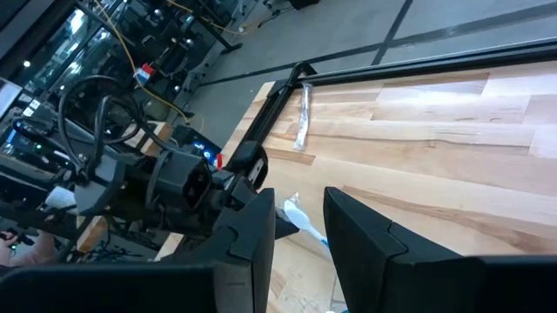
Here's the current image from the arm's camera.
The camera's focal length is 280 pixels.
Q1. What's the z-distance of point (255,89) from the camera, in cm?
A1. ~322.6 cm.

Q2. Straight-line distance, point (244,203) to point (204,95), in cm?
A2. ~446.9 cm.

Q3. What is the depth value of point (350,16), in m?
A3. ~2.621 m.

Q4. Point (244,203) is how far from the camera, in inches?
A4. ~11.8 in.

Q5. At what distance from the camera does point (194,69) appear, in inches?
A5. ~187.6 in.

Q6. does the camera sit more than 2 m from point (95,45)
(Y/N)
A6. Y.

